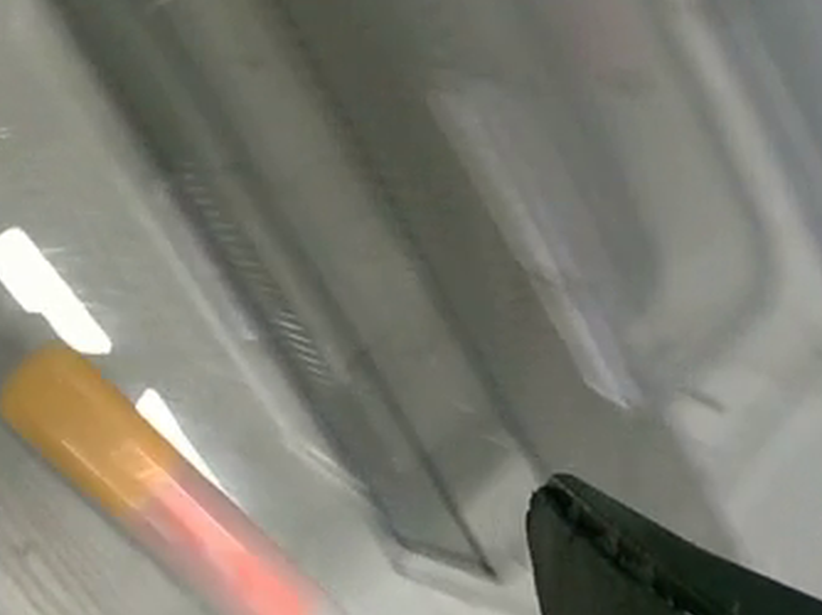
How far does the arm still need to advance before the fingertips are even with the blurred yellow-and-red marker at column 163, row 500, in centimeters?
Around 5.4 centimeters to go.
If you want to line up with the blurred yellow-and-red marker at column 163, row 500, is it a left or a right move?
left
